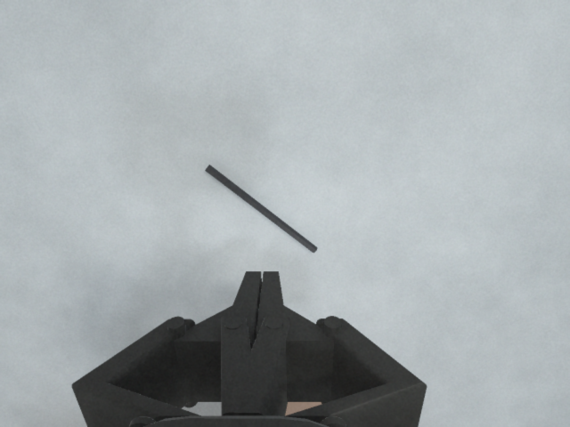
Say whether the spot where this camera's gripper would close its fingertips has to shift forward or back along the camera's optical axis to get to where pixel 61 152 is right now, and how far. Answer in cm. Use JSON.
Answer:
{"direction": "forward", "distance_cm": 3.5}

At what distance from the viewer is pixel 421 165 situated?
0.518 ft

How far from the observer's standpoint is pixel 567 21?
134 millimetres

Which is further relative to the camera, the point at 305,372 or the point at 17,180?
the point at 17,180

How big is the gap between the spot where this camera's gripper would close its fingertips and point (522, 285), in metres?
0.142

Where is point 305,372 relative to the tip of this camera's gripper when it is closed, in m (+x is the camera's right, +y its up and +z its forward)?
(0.013, -0.013, -0.028)

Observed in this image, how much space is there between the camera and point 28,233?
0.575 ft

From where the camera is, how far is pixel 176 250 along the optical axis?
6.99 inches

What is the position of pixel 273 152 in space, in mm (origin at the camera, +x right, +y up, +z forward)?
(-5, 27, 157)

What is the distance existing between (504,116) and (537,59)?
0.023 metres

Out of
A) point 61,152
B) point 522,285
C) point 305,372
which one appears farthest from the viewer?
point 522,285

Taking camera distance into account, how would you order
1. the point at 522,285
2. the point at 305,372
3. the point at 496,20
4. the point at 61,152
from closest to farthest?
the point at 305,372 < the point at 496,20 < the point at 61,152 < the point at 522,285

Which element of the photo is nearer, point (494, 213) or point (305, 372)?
point (305, 372)

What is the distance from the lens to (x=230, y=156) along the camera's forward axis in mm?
158

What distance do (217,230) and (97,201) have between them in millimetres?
58

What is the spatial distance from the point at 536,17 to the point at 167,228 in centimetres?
17.6

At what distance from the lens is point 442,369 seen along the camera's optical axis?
207mm

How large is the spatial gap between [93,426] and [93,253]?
4.44 inches

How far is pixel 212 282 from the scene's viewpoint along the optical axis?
7.29 inches

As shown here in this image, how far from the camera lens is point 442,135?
0.152m

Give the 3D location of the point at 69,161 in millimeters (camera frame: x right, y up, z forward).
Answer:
(-97, 23, 160)

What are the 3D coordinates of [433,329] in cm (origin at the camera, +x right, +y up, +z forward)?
(8.1, -6.4, 19.5)

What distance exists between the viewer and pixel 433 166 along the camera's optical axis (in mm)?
158

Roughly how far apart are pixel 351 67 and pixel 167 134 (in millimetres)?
82

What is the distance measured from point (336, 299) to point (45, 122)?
159mm

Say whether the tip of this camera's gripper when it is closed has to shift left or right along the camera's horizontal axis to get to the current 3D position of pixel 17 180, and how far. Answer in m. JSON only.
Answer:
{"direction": "left", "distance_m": 0.116}
